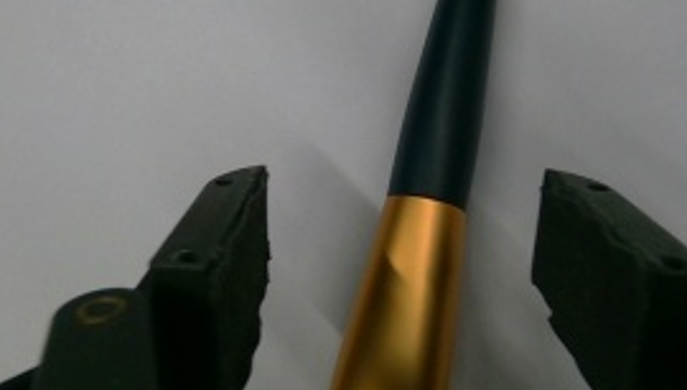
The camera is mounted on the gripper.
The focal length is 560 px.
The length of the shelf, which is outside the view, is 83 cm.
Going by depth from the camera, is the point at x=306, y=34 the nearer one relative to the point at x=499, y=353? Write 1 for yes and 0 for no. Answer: 0
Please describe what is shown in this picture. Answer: The picture shows a slender, tapered object with a dark section and a shiny gold section, resembling part of a brush, lying on a plain pale surface between two dark gripper jaws.
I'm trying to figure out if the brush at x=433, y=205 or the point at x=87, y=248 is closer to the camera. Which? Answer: brush at x=433, y=205
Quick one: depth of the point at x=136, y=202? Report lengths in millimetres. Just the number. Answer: 134
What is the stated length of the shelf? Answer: The stated length of the shelf is 83 cm.
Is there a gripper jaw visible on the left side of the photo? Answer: Yes, a gripper jaw is visible on the left side.
